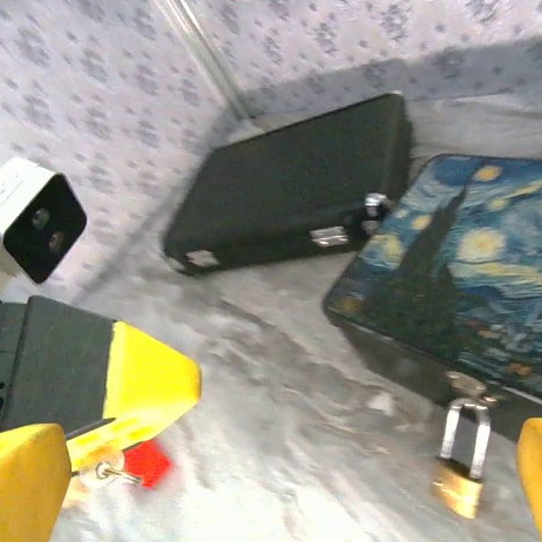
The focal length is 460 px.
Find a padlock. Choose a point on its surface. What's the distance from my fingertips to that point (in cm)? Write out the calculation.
Where the fingertips would meet: at (294, 445), depth ~ 9.3 cm
Padlock: at (458, 482), depth ~ 27.8 cm
Ahead = object depth - fingertip depth = 27.8 - 9.3 = 18.5 cm
Right of the fingertips ~ 10.2 cm
Down from the fingertips ~ 9.4 cm
Distance = sqrt(ahead**2 + right**2 + down**2) = sqrt(18.5**2 + 10.2**2 + 9.4**2) = 23.1 cm
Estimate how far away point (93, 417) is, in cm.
14.7
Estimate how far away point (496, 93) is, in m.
0.574
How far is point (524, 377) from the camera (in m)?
0.238
